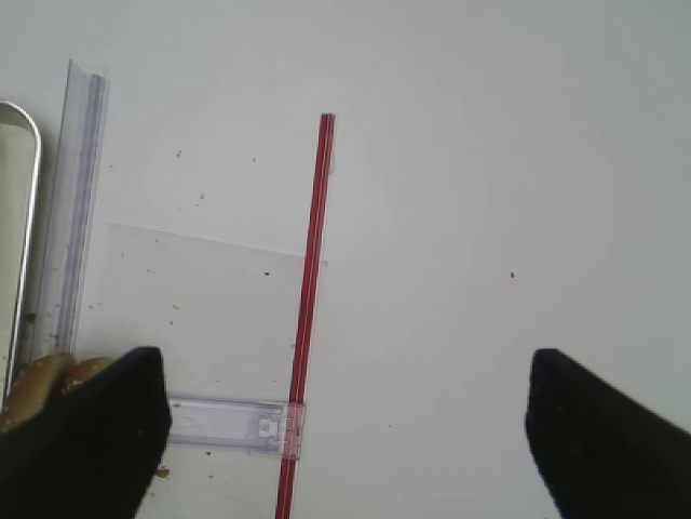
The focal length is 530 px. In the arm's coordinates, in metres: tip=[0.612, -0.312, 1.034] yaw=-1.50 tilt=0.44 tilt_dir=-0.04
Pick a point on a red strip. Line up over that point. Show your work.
Red strip: pixel (306, 318)
Spot straight below the gripper: (326, 310)
Error right in the picture ~ -0.015 m
Error up in the picture ~ -0.006 m
Picture right, in the arm's axes = (cos(yaw), sin(yaw)) = (cos(-1.50), sin(-1.50)) = (0.071, -0.997)
Picture up, in the arm's axes = (-sin(yaw), cos(yaw)) = (0.997, 0.071)
Move = error right * picture right + error up * picture up = -0.015 * (0.071, -0.997) + (-0.006) * (0.997, 0.071) = (-0.007, 0.015) m
New position = tip + move = (0.612, -0.312) + (-0.007, 0.015) = (0.605, -0.297) m
Length of the move = sqrt((-0.007)**2 + 0.015**2) = 0.017 m
Already lined up (within 0.02 m)? 0.017 < 0.02, so yes
